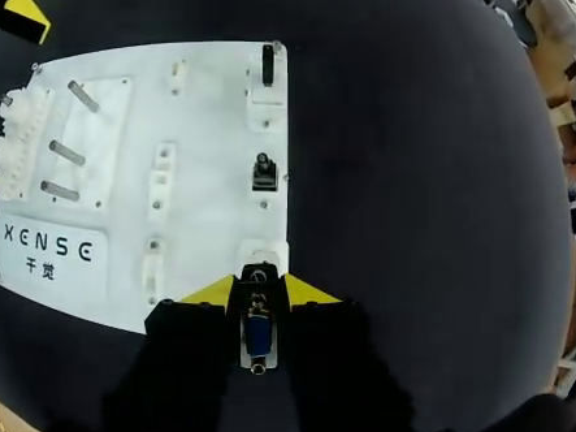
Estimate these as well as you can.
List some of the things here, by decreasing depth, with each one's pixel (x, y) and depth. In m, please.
1. metal rod: [76, 158], 0.178 m
2. metal rod: [56, 190], 0.155 m

